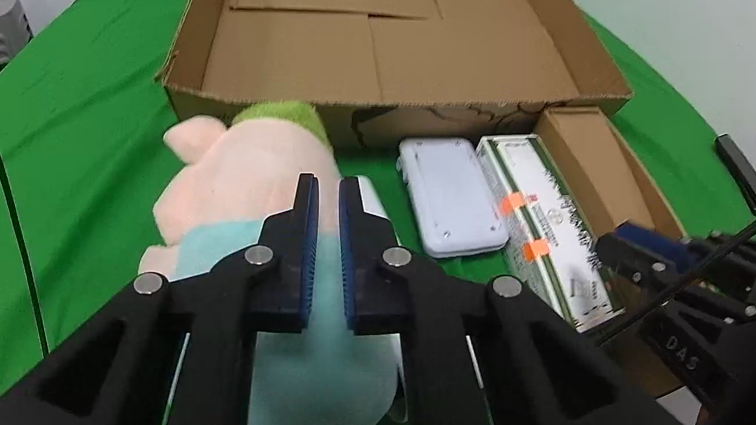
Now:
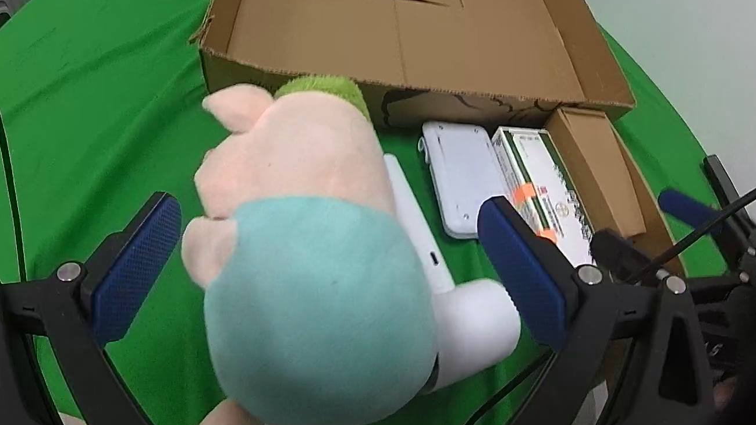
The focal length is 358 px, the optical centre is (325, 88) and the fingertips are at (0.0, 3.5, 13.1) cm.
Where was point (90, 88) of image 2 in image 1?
[77, 128]
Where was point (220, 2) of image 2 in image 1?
[184, 38]
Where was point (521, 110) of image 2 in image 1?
[505, 116]
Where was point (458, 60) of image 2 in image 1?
[437, 73]
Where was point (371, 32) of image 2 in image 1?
[344, 54]
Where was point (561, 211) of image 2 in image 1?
[555, 218]
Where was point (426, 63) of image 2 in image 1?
[405, 79]
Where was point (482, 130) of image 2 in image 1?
[465, 141]
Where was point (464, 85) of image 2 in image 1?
[439, 98]
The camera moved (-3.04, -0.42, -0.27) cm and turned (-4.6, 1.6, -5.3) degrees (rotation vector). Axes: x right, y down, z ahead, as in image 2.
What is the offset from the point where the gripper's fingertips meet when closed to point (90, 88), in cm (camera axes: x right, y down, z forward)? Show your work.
In image 1: (77, 128)
Lens distortion: too large to triangulate
Depth ≈ 26.1 cm
Right of the camera ≈ -20.3 cm
Down from the camera ≈ -0.1 cm
From the fingertips = (right, down, depth) - fingertips = (-20.3, -0.1, 26.1) - (0.0, 3.5, 13.1) = (-20.3, -3.6, 13.0) cm
Between the fingers? no
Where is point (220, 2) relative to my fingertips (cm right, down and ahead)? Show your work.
In image 1: (184, 38)
Lens distortion: too large to triangulate
Depth ≈ 25.4 cm
Right of the camera ≈ -7.8 cm
Down from the camera ≈ -6.5 cm
From the fingertips = (right, down, depth) - fingertips = (-7.8, -6.5, 25.4) - (0.0, 3.5, 13.1) = (-7.8, -10.0, 12.3) cm
Between the fingers? no
